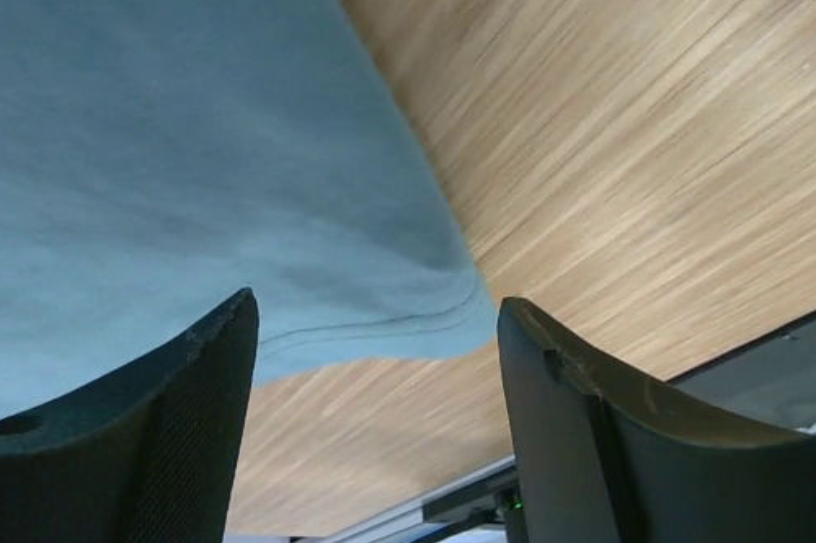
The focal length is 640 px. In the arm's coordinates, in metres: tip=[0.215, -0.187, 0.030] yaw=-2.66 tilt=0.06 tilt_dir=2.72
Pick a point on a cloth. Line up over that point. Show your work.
Cloth: at (139, 121)
Where the gripper would land: (379, 246)
Offset right in the image ~ -0.046 m
Offset up in the image ~ 0.043 m
Image right, in the arm's axes = (cos(yaw), sin(yaw)) = (cos(-2.66), sin(-2.66)) = (-0.886, -0.463)
Image up, in the arm's axes = (-sin(yaw), cos(yaw)) = (0.463, -0.886)
Move = offset right * image right + offset up * image up = -0.046 * (-0.886, -0.463) + 0.043 * (0.463, -0.886) = (0.061, -0.017) m
Goal = tip + move = (0.215, -0.187) + (0.061, -0.017) = (0.276, -0.204) m
Distance to move = sqrt(0.061**2 + (-0.017)**2) = 0.063 m
Lined up to begin with (within 0.02 m)? 0.063 >= 0.02, so no
